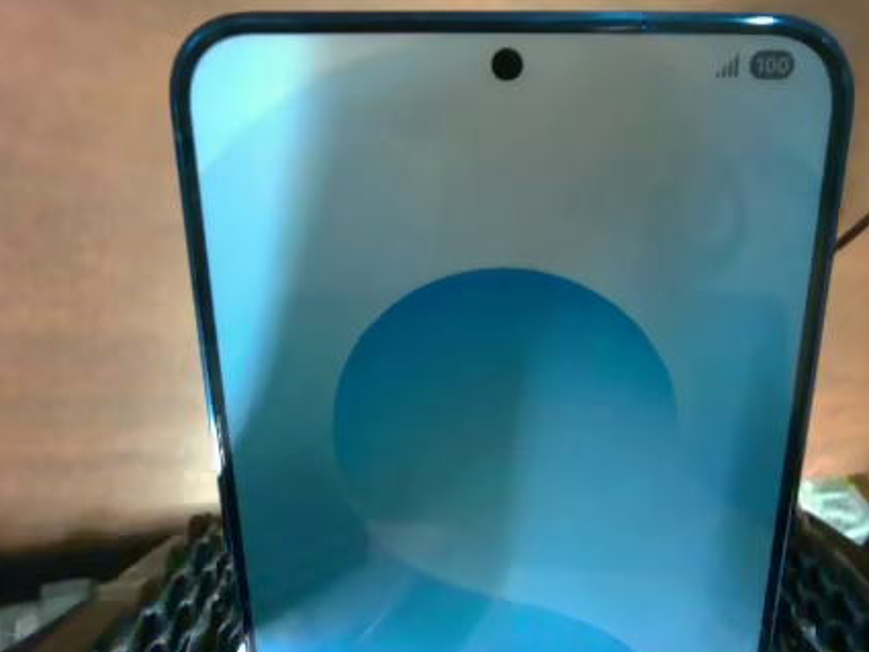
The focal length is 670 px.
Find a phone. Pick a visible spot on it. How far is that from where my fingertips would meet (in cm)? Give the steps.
Where the fingertips would meet: pixel (505, 551), depth ≈ 9.5 cm
Phone: pixel (514, 195), depth ≈ 7.5 cm
Forward = object depth - fingertip depth = 7.5 - 9.5 = -2.0 cm
Right of the fingertips ≈ 0.1 cm
Down from the fingertips ≈ -4.7 cm
Total distance = √(forward² + right² + down²) = √((-2.0)² + 0.1² + (-4.7)²) = 5.1 cm
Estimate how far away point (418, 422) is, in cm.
8.3
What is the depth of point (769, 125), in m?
0.07
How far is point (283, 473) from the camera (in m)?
0.08
